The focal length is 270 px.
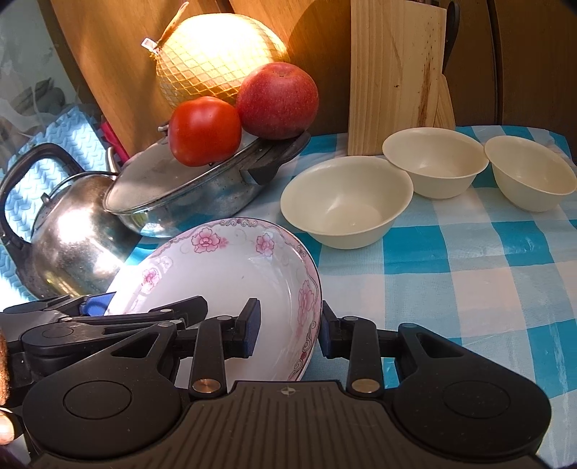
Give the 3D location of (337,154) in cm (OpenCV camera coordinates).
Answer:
(7.0, -12.6, 36.0)

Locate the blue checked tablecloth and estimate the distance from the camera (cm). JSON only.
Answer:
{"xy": [468, 274], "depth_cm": 17.7}

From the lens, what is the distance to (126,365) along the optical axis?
0.057m

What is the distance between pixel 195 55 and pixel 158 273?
0.716ft

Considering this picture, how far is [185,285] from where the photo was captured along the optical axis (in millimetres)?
193

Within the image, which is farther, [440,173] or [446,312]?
[440,173]

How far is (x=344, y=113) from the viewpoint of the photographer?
376 millimetres

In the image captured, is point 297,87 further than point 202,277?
Yes

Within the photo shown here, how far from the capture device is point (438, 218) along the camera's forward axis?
0.740ft

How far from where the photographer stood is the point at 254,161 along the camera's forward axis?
26.3 centimetres

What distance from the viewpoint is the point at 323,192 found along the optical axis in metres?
0.261

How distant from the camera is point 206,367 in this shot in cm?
6.4

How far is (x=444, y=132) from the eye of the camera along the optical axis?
0.256m

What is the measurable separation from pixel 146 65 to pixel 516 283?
606 mm

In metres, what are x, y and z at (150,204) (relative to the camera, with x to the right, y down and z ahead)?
(-0.136, -0.039, 0.241)

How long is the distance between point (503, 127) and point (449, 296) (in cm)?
33.7

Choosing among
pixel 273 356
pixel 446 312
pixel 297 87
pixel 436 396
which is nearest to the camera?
pixel 436 396

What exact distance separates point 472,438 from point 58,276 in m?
0.465
